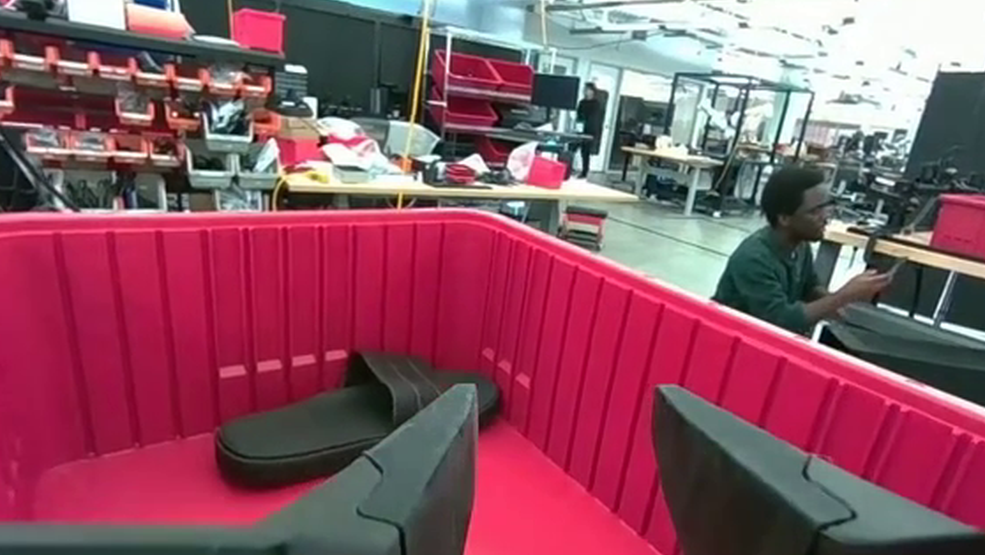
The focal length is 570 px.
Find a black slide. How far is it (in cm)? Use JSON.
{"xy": [285, 446], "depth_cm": 46.7}
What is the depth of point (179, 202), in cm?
195.9
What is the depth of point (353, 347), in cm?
57.2
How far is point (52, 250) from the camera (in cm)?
39.9
